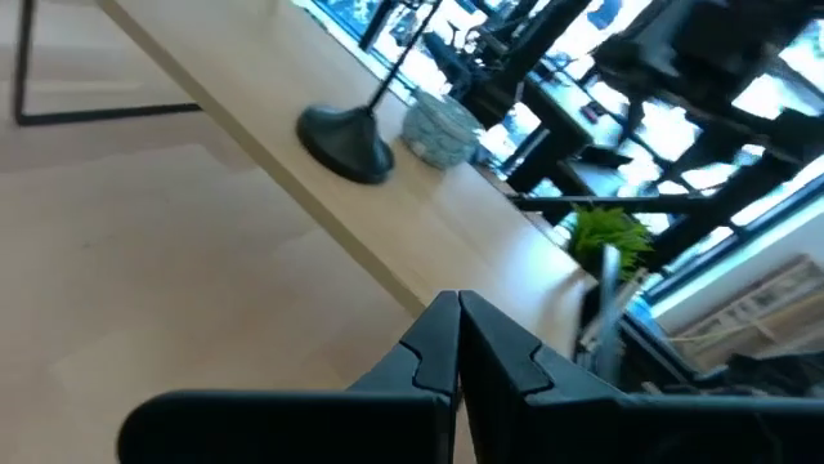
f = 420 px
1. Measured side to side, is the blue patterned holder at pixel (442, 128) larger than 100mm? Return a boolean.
false
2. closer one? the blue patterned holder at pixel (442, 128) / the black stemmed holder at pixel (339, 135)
the black stemmed holder
